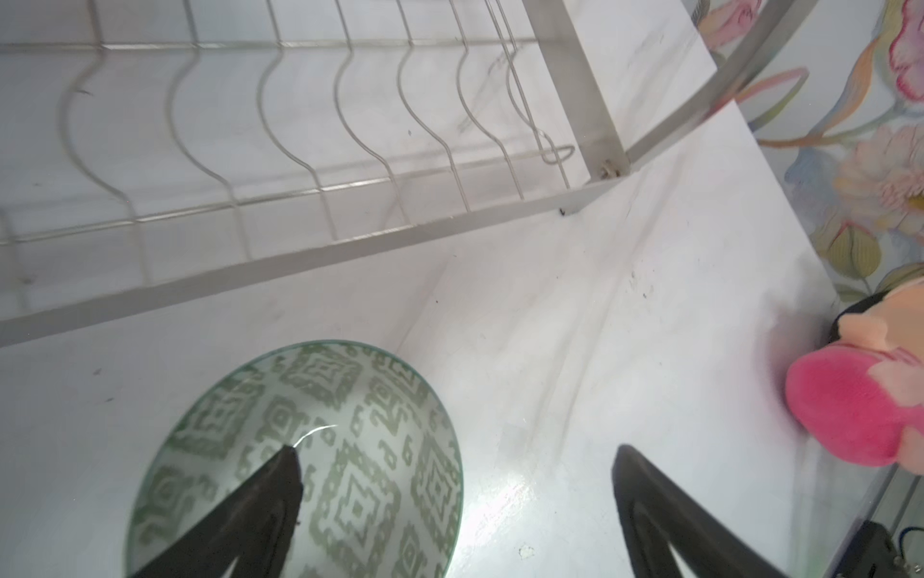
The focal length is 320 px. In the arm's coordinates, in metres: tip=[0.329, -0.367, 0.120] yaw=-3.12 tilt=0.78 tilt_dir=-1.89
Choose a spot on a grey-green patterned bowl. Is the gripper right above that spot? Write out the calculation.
Grey-green patterned bowl: pixel (360, 440)
Where the gripper would land: (397, 421)
Error right in the picture ≈ -0.020 m
Error up in the picture ≈ -0.009 m
Picture right, in the arm's axes = (cos(yaw), sin(yaw)) = (cos(-3.12), sin(-3.12)) = (-1.000, -0.022)
Picture up, in the arm's axes = (-sin(yaw), cos(yaw)) = (0.022, -1.000)
Move = error right × picture right + error up × picture up = -0.020 × (-1.000, -0.022) + (-0.009) × (0.022, -1.000) = (0.020, 0.009) m
Goal = tip + move = (0.329, -0.367) + (0.020, 0.009) = (0.349, -0.358) m
Length of the move = √(0.020² + 0.009²) = 0.022 m
Lined up (within 0.02 m)? 0.022 ≥ 0.02, so no
